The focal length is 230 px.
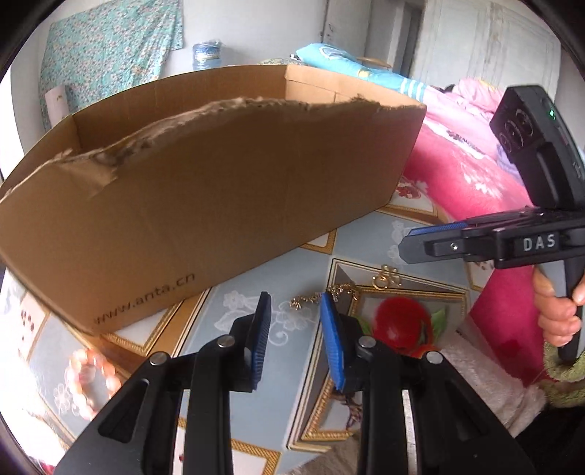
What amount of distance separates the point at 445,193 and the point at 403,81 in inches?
19.66

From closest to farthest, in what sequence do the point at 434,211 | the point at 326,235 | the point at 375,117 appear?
the point at 375,117
the point at 326,235
the point at 434,211

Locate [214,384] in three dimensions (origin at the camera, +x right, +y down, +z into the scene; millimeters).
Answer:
(-25, 44, 59)

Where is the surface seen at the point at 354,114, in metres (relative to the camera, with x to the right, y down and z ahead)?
(0.033, -0.072, 0.104)

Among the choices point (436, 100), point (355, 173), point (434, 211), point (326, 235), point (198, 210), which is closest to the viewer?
point (198, 210)

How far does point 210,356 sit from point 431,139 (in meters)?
0.444

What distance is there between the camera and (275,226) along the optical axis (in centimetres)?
13.8

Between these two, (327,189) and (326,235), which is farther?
(326,235)

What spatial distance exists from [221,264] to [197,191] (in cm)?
5.7

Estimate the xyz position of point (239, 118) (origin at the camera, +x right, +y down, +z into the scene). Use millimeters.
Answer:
(-20, -48, 73)

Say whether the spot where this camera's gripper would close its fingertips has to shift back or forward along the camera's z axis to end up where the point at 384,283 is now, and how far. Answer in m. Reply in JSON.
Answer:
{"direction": "forward", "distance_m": 0.028}

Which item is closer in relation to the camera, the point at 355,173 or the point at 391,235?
the point at 355,173

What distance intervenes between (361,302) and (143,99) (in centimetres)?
31.0

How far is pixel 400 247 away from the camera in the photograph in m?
0.140

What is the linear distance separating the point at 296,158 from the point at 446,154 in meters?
0.340

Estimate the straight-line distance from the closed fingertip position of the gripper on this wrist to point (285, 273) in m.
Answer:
0.032

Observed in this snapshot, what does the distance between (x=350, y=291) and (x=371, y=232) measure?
0.224 ft

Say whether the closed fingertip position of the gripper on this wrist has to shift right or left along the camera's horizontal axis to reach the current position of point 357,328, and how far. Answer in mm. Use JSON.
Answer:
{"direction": "right", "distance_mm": 29}

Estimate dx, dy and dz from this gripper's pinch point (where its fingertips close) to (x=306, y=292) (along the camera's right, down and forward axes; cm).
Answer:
(1.0, -0.4, 1.8)

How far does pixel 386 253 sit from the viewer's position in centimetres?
17.9

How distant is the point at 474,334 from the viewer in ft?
0.431

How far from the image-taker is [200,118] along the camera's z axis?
0.211 ft

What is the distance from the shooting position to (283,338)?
12.7cm

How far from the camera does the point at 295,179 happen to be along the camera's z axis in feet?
0.388

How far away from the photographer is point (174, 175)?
0.074m

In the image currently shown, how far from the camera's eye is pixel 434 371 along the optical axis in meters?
0.060

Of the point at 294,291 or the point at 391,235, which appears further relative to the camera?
the point at 391,235
